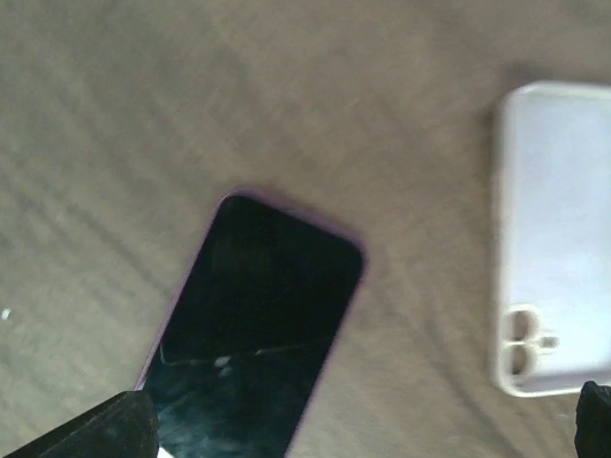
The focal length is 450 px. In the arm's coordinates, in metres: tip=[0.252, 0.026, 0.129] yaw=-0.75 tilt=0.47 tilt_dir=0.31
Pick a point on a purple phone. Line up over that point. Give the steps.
Purple phone: pixel (234, 365)
Where the gripper would land: (304, 319)
Error right in the picture ≈ -0.032 m
Error up in the picture ≈ -0.019 m
Picture right, in the arm's axes = (cos(yaw), sin(yaw)) = (cos(-0.75), sin(-0.75)) = (0.732, -0.682)
Picture up, in the arm's axes = (-sin(yaw), cos(yaw)) = (0.682, 0.732)
Move = error right · picture right + error up · picture up = -0.032 · (0.732, -0.682) + (-0.019) · (0.682, 0.732) = (-0.036, 0.008) m
Goal = tip + move = (0.252, 0.026) + (-0.036, 0.008) = (0.216, 0.034) m
Length of the move = √((-0.036)² + 0.008²) = 0.037 m
Already lined up (within 0.02 m)? 0.037 ≥ 0.02, so no
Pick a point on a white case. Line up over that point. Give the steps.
White case: pixel (572, 178)
Where the gripper would land: (304, 319)
Error right in the picture ≈ 0.138 m
Error up in the picture ≈ 0.068 m
Picture right, in the arm's axes = (cos(yaw), sin(yaw)) = (cos(-0.75), sin(-0.75)) = (0.732, -0.682)
Picture up, in the arm's axes = (-sin(yaw), cos(yaw)) = (0.682, 0.732)
Move = error right · picture right + error up · picture up = 0.138 · (0.732, -0.682) + 0.068 · (0.682, 0.732) = (0.147, -0.044) m
Goal = tip + move = (0.252, 0.026) + (0.147, -0.044) = (0.399, -0.018) m
Length of the move = √(0.147² + (-0.044)²) = 0.153 m
Already lined up (within 0.02 m)? 0.153 ≥ 0.02, so no
